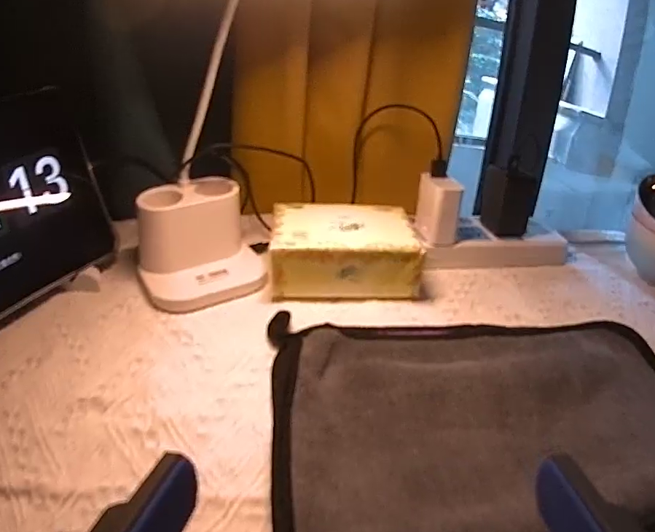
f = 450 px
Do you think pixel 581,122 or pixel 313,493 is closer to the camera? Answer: pixel 313,493
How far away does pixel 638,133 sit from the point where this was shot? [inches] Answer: The depth is 72.9 inches.
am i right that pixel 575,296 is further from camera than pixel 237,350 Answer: yes
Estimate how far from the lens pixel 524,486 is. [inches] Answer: Maybe 7.5 inches.
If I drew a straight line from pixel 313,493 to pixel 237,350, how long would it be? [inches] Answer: Approximately 5.3 inches.
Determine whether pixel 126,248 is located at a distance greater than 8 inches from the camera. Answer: yes
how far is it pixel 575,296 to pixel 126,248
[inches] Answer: It comes to 17.7 inches.
